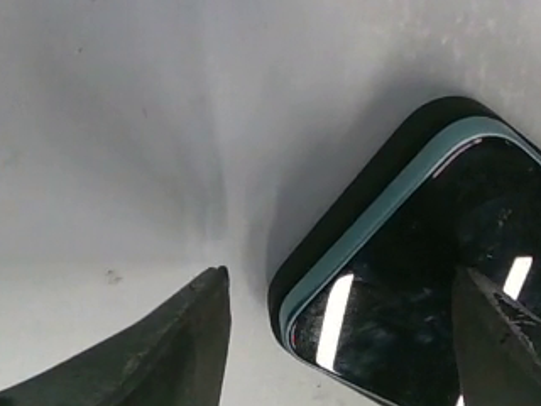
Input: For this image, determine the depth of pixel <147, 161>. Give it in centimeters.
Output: 14.9 centimeters.
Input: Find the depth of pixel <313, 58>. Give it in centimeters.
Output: 14.2 centimeters.
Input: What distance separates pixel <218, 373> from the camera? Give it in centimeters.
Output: 14.0 centimeters.
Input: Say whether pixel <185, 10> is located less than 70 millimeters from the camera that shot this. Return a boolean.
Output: False
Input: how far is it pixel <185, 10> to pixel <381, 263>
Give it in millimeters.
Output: 69 millimeters.
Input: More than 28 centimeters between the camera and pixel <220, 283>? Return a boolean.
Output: False
